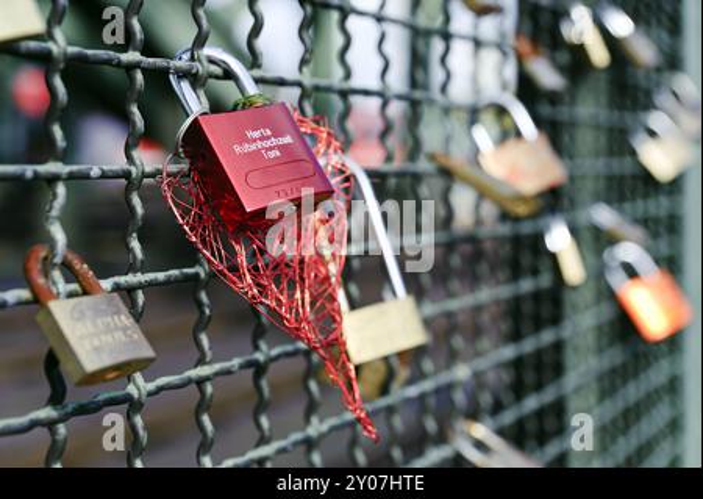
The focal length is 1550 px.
What's the overall length of the red tangled wire near (283, 274)? I need it in cm. A rough figure will do. Write numbers in words.
Answer:
Twelve centimetres
Could a parallel gripper set to 2 centimetres close around the orange padlock near (647, 293)?
Answer:
Nope
Which one is closer up, the gold-colored padlock near (380, 316) or the red padlock near (246, 149)?
Answer:
The red padlock
Before the grasp: does the red padlock near (246, 149) fit within a 6.6 centimetres grip aperture?
Answer:
Yep
